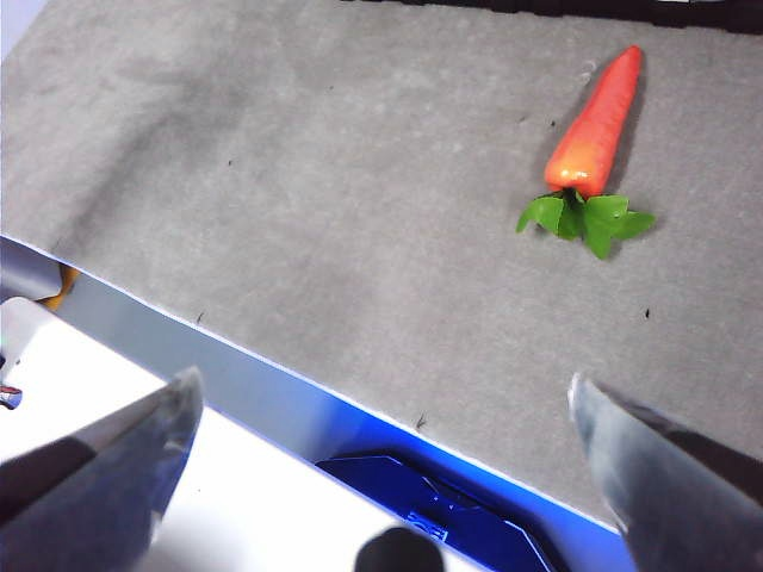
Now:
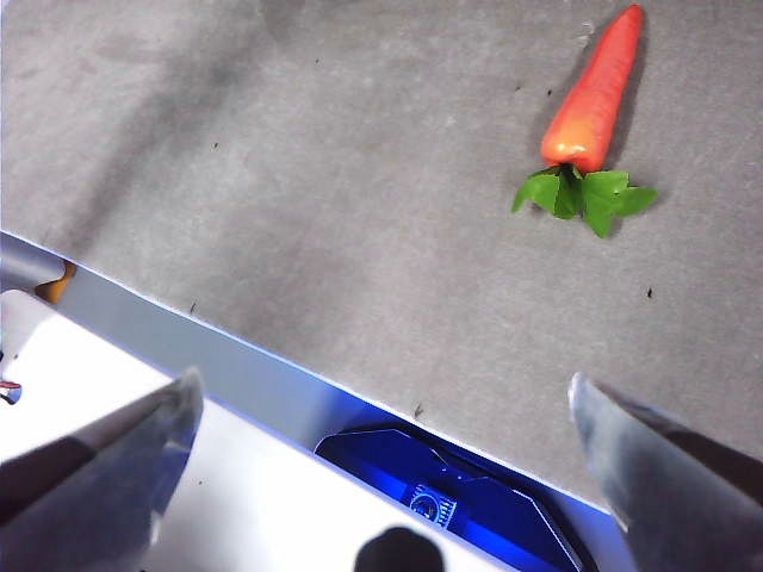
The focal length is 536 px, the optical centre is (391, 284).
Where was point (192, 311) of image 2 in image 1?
[199, 321]
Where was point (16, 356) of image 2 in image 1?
[18, 362]
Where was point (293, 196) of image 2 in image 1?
[304, 212]
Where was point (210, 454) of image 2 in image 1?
[211, 462]
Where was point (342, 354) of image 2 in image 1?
[347, 366]
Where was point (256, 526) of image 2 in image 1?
[255, 534]
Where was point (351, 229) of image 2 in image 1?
[359, 245]
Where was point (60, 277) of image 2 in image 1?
[57, 293]
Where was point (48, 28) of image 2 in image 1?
[69, 47]
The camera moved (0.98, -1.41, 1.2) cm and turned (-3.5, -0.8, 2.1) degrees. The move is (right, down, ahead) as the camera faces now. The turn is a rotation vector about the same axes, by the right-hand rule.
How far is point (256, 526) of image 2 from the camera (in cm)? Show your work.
Match in image 1: (255, 534)
Lens distortion: small
With the camera's turn undone = (255, 534) rotated by (3.5, 0.8, -2.1) degrees = (275, 499)
Disparity in y = 499 - 526 = -27 px
Pixels from centre = 499 - 284 = 215 px
Depth = (focal length × move down - pixels from centre × move ahead) / disparity = (536 × (-1.41) - 215 × 1.2) / (-27) = (-755.76 - 258) / (-27) = -1013.76 / (-27) = 37.5 cm
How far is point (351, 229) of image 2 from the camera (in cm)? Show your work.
Match in image 1: (359, 245)
Lens distortion: small
With the camera's turn undone = (359, 245) rotated by (3.5, 0.8, -2.1) degrees = (364, 213)
Disparity in y = 213 - 229 = -16 px
Pixels from centre = 213 - 284 = -71 px
Depth = (focal length × move down - pixels from centre × move ahead) / disparity = (536 × (-1.41) - (-71) × 1.2) / (-16) = (-755.76 - (-85.2)) / (-16) = -670.56 / (-16) = 41.9 cm
